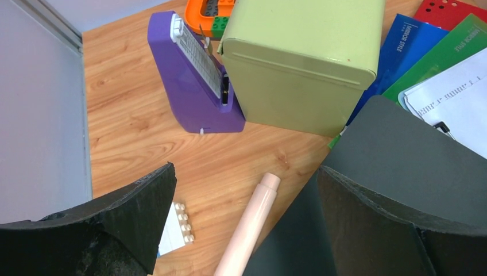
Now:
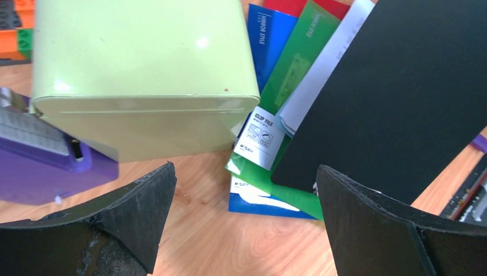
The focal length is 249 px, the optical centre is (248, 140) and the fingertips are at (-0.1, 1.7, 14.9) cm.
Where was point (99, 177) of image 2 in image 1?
[231, 125]
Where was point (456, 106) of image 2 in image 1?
out of view
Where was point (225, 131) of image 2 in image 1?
[336, 111]
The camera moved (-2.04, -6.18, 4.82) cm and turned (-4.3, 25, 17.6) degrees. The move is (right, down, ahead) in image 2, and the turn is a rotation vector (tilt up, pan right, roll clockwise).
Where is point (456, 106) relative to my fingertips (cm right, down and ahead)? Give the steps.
Match in image 1: out of view, so can't triangulate
Depth by eye: about 22.7 cm
Right of the camera: about 19.3 cm
Down from the camera: about -3.2 cm
From the fingertips = (right, down, depth) - fingertips = (19.3, -3.2, 22.7) - (-0.1, 1.7, 14.9) = (19.4, -4.9, 7.8) cm
Would closing now pinch that exact spot? no
